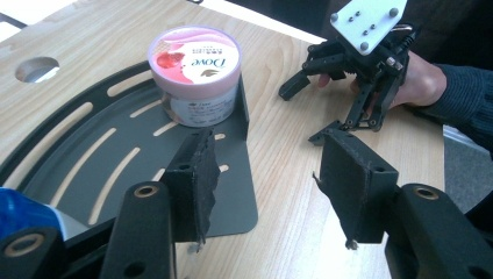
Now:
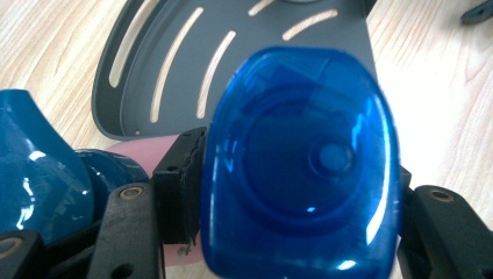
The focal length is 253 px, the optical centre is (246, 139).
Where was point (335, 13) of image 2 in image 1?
[223, 136]
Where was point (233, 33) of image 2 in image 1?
[137, 149]
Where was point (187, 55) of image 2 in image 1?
[93, 166]
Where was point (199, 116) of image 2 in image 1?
[91, 223]
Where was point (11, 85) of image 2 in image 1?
out of view
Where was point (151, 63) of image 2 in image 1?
[57, 173]
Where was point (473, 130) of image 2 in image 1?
[331, 230]
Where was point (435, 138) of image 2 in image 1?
[301, 239]
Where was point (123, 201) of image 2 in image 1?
on the gripper
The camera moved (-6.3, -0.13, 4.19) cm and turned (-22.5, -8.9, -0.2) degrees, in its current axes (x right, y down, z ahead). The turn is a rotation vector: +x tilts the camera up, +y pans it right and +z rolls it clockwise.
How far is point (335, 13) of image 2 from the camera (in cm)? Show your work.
In image 1: (223, 136)
Lens distortion: small
With the camera's turn undone = (223, 136) rotated by (22.5, 8.9, 0.2) degrees = (263, 31)
Shift in x = 263 - 335 = -72 px
Pixels from centre = 263 - 246 = 17 px
Depth = (focal length * move right - pixels from centre * move ahead) / shift = (253 * (-6.3) - 17 * 4.19) / (-72) = (-1593.9 - 71.23) / (-72) = -1665.13 / (-72) = 23.1 cm
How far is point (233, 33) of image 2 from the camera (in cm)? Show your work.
In image 1: (137, 149)
Lens distortion: small
With the camera's turn undone = (137, 149) rotated by (22.5, 8.9, 0.2) degrees = (176, 47)
Shift in x = 176 - 233 = -57 px
Pixels from centre = 176 - 246 = -70 px
Depth = (focal length * move right - pixels from centre * move ahead) / shift = (253 * (-6.3) - (-70) * 4.19) / (-57) = (-1593.9 - (-293.3)) / (-57) = -1300.6 / (-57) = 22.8 cm
